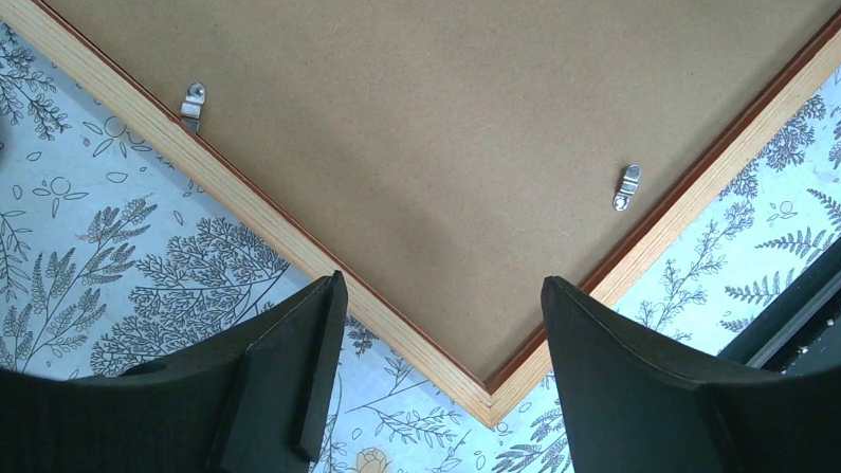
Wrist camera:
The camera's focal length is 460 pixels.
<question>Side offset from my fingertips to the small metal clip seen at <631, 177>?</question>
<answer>right: 93 millimeters</answer>
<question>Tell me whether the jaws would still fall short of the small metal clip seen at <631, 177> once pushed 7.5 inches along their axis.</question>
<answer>nope</answer>
